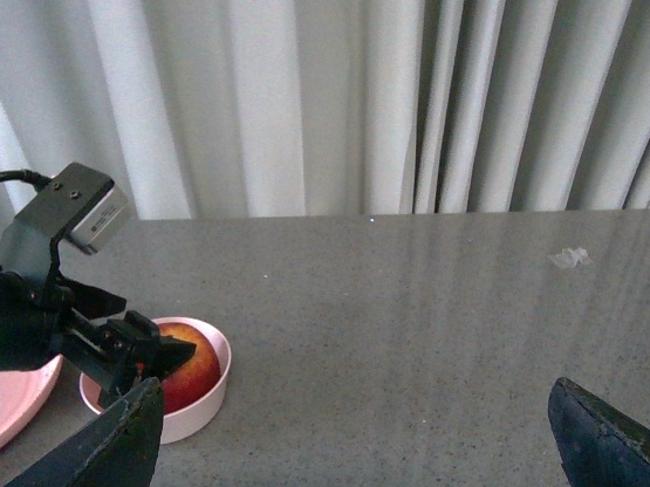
the bowl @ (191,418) L-R distance from jaws: Left 105mm.
the apple L-R distance from jaws: Left 102mm.
tool tip to the apple along axis: 205mm.
